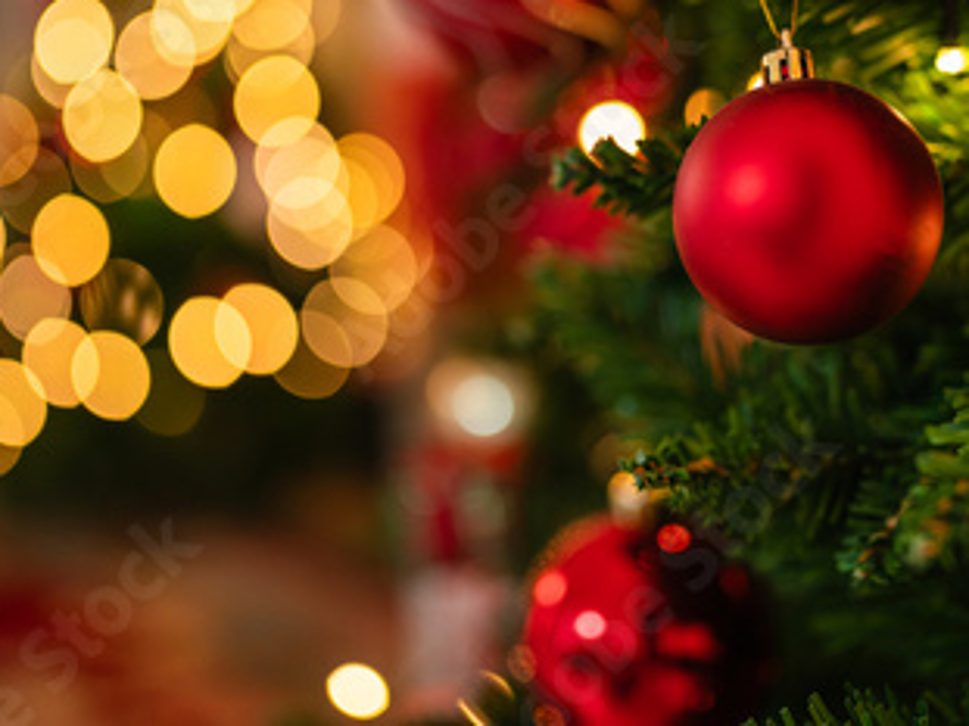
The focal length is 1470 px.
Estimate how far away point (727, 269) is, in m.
0.32
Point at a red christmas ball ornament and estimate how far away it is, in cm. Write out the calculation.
Location: (808, 207)
Edges: (768, 57), (845, 338)
Size in pixels = √((845 - 768)² + (338 - 57)²) = 291 px
Real size ≈ 6.2 cm
Distance = focal length · real size / size in pixels = 1470 · 6.2 / 291 = 31.3 cm
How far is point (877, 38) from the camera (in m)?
0.36
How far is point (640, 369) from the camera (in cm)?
41.8
